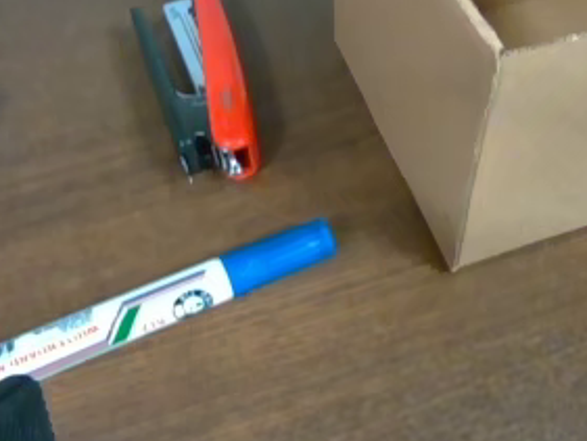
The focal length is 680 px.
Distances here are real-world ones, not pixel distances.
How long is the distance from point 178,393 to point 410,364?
74mm

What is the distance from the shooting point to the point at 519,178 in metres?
0.198

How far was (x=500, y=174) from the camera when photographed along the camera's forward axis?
0.637 feet

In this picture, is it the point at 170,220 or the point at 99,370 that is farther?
the point at 170,220

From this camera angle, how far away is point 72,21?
33.4cm

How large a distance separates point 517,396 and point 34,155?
20.6 centimetres

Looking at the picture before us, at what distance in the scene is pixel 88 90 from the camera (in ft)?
1.005

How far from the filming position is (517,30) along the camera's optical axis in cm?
30.7

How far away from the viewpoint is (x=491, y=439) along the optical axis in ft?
0.678

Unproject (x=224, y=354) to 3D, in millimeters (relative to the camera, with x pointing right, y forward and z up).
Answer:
(-22, 231, -43)

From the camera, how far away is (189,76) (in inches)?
11.55

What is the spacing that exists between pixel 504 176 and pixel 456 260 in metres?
0.047

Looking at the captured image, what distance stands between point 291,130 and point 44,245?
0.102 m

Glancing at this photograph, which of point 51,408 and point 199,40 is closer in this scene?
point 51,408

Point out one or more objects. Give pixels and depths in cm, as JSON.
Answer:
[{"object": "blue-capped marker", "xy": [113, 320], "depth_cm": 22.6}, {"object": "red-and-black stapler", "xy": [205, 84], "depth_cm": 27.4}]

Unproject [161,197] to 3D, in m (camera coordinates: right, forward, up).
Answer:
(-0.049, 0.270, 0.009)

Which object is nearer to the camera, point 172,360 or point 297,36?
point 172,360

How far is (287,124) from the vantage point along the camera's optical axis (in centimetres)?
28.7
